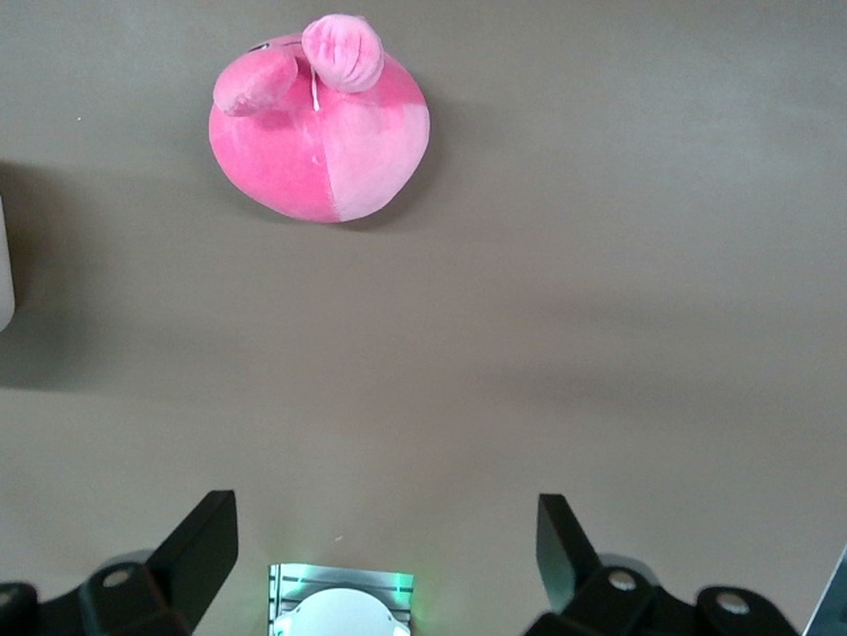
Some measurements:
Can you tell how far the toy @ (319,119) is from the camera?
That's 37.5 centimetres.

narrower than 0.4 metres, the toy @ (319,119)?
yes

